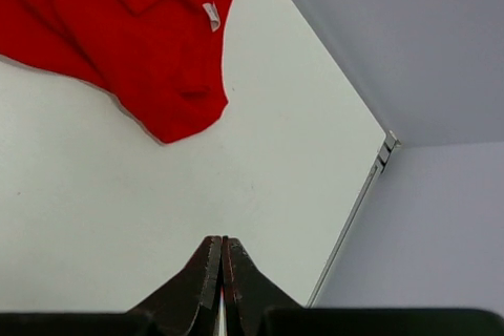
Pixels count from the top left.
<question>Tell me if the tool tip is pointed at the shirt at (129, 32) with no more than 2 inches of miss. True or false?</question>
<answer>false</answer>
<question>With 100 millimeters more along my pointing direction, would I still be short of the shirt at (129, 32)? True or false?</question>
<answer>true</answer>
